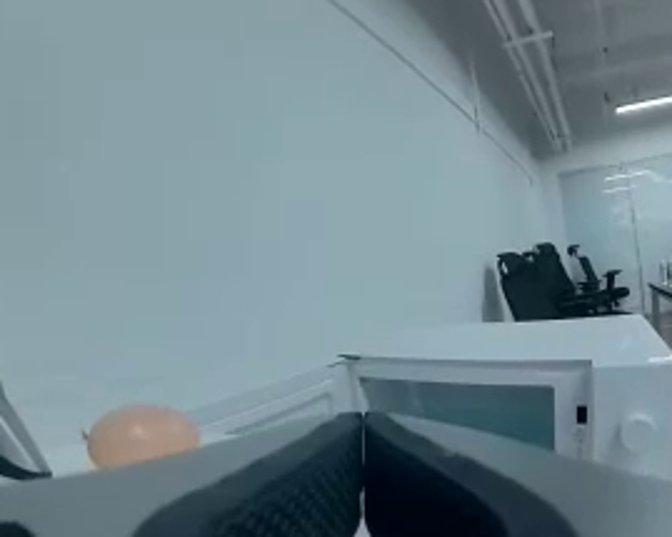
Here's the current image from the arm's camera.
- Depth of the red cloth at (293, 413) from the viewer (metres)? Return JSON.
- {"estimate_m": null}
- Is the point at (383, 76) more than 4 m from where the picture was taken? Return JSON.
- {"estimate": false}
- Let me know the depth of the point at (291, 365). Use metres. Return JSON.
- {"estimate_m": 0.96}
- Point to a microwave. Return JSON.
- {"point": [523, 385]}
